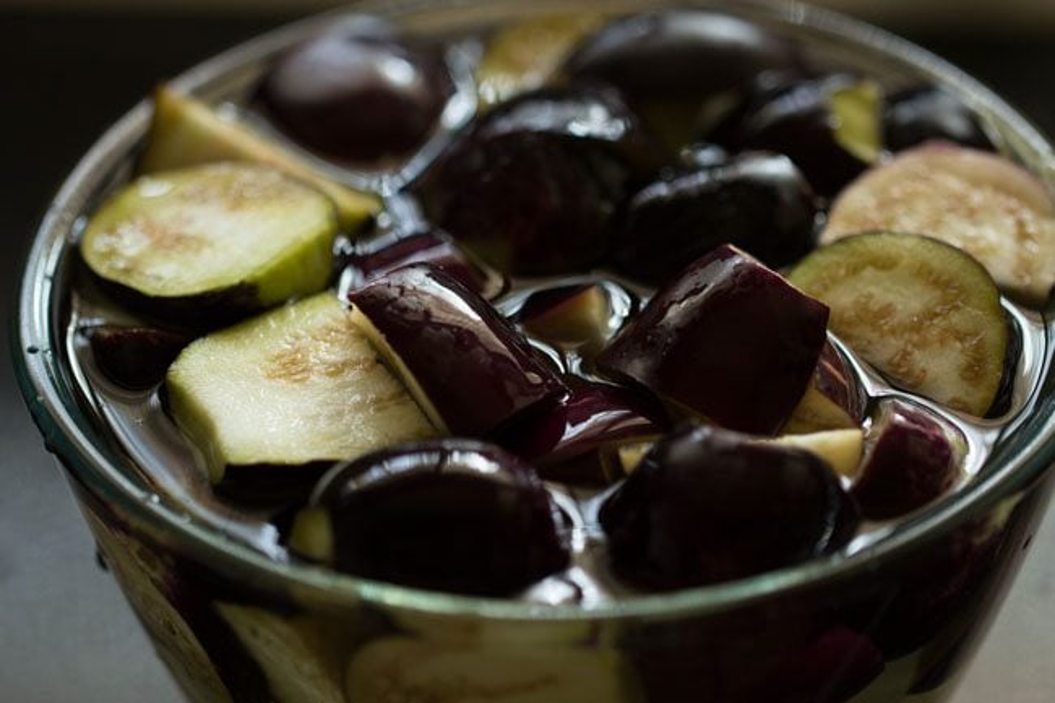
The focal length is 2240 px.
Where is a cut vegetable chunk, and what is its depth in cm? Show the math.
Location: (292, 392)
Endpoints: (169, 392), (406, 392)
Size in pixels = 406 - 169 = 237 px
Real size ~ 4.5 cm
Depth = focal length * real size / size in pixels = 2240 * 4.5 / 237 = 42.5 cm
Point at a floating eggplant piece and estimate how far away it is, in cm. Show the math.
Location: (437, 518)
Endpoints: (301, 512), (564, 528)
Size in pixels = sqrt((564 - 301)**2 + (528 - 512)**2) = 263 px
Real size ~ 4.4 cm
Depth = focal length * real size / size in pixels = 2240 * 4.4 / 263 = 37.5 cm
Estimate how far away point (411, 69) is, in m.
0.533
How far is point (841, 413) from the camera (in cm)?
41.6
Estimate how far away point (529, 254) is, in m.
0.467
